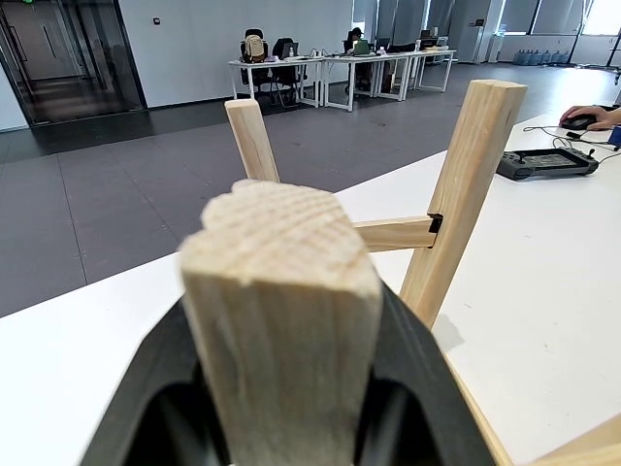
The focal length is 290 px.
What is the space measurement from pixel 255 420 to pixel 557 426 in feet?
0.986

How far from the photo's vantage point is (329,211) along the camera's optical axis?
0.074 m

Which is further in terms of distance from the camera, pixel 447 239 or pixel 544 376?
pixel 544 376

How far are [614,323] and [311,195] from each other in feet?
1.421

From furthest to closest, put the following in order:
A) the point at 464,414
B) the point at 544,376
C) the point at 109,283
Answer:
the point at 109,283 > the point at 544,376 > the point at 464,414

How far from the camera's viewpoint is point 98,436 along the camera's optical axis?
1.93 inches

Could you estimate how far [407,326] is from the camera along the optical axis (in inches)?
2.50

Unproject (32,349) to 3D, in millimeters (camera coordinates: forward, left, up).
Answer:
(315, 294, -115)

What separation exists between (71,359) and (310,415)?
0.356m

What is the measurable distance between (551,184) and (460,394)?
773mm

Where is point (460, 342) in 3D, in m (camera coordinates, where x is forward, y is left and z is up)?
(0.310, -0.163, -0.104)

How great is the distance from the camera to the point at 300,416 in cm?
6.2

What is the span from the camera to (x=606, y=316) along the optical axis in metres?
0.334

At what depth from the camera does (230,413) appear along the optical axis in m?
0.061

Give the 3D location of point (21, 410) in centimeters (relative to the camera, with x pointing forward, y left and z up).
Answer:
(26.3, 25.9, -15.3)

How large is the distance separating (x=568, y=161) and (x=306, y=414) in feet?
2.963

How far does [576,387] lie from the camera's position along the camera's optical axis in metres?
0.266

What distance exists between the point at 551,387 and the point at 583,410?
0.026m

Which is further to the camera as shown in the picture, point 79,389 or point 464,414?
point 79,389

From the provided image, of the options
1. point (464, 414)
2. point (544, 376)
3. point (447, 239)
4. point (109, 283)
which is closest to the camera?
point (464, 414)

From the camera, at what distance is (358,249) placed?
6.4 centimetres

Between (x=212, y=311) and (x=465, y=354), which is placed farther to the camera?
(x=465, y=354)

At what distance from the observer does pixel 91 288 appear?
0.391 meters
